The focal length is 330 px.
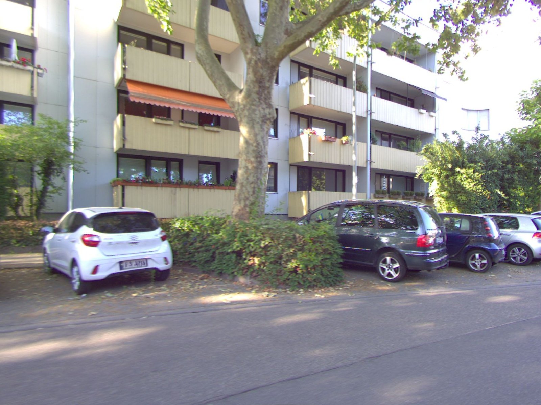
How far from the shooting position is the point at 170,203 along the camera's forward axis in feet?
48.4

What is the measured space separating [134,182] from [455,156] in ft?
49.0

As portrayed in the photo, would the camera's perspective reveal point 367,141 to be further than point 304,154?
Yes

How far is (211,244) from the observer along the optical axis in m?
7.59

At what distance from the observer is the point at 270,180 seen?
19180mm

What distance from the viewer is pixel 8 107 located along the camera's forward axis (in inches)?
692

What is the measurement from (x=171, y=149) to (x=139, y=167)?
7.53 feet

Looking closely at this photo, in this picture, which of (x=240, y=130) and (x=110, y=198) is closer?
(x=240, y=130)

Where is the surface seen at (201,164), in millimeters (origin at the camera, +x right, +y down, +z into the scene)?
(-3589, -1881, 17531)

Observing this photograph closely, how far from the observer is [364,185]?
18.9 metres

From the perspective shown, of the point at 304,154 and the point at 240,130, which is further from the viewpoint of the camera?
the point at 304,154

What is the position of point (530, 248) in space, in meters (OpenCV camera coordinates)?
(7.50, 1.29, 9.21)

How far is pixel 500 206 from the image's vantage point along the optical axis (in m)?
16.4

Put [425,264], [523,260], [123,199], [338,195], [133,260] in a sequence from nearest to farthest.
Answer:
1. [133,260]
2. [425,264]
3. [523,260]
4. [123,199]
5. [338,195]

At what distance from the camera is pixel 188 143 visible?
15186 millimetres

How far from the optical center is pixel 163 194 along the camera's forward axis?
47.9ft

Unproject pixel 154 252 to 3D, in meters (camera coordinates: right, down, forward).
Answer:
(-2.25, 0.94, 6.60)

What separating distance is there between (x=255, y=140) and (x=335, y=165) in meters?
12.5

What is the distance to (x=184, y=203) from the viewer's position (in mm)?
15058

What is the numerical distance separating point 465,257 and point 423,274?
4.77 ft

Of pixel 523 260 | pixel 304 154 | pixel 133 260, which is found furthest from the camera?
pixel 304 154

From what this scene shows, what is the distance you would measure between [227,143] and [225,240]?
9.61 m

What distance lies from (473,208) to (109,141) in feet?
56.6
